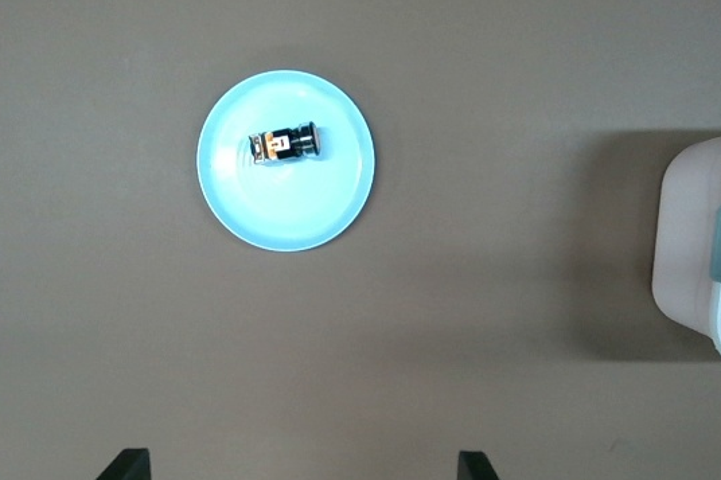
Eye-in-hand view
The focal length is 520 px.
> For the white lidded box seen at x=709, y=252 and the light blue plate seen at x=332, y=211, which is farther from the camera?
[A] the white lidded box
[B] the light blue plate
[B] the light blue plate
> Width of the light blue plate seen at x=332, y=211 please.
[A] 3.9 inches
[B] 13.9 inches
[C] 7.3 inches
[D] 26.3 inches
[C] 7.3 inches
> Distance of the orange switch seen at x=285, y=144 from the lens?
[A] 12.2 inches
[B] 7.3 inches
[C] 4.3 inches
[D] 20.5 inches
[D] 20.5 inches
